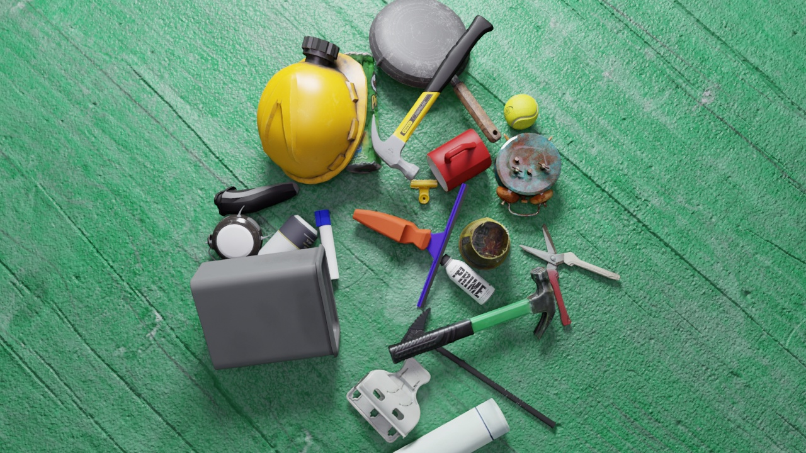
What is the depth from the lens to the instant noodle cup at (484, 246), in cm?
106.3
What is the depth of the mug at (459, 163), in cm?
107.5
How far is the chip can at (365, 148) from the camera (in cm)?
110.6
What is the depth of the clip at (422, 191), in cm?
112.0
